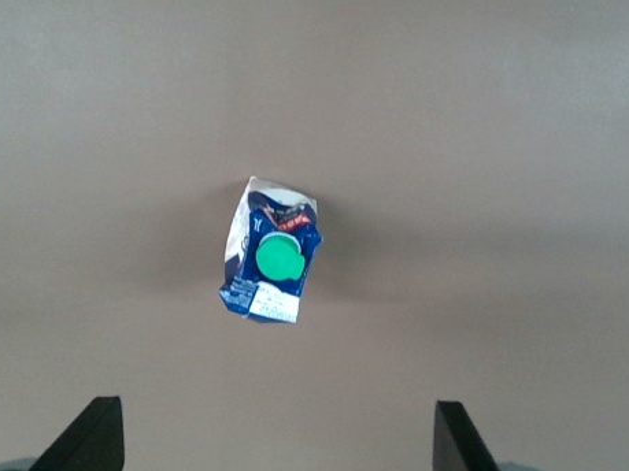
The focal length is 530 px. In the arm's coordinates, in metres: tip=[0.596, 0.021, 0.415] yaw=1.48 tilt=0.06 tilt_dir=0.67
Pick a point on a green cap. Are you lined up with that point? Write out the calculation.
Green cap: at (280, 259)
Where the gripper would land: (288, 257)
Gap right in the image ≈ -0.006 m
Gap up in the image ≈ -0.003 m
Image right, in the arm's axes = (cos(yaw), sin(yaw)) = (cos(1.48), sin(1.48)) = (0.091, 0.996)
Image up, in the arm's axes = (-sin(yaw), cos(yaw)) = (-0.996, 0.091)
Move = gap right × image right + gap up × image up = -0.006 × (0.091, 0.996) + (-0.003) × (-0.996, 0.091) = (0.002, -0.006) m
Target = tip + move = (0.596, 0.021) + (0.002, -0.006) = (0.598, 0.015) m
Distance to move = √(0.002² + (-0.006)²) = 0.006 m
Lined up (within 0.02 m)? 0.006 < 0.02, so yes
